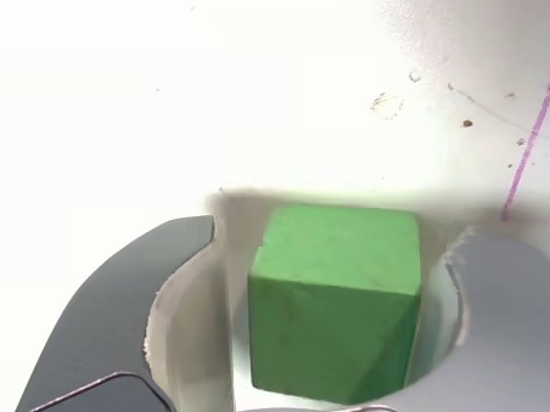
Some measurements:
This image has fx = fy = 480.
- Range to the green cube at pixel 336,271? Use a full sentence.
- From the lens, the green cube at pixel 336,271 is about 10.9 centimetres away.
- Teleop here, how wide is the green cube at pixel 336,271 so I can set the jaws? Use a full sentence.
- Edge to edge, the green cube at pixel 336,271 spans 3.8 centimetres.
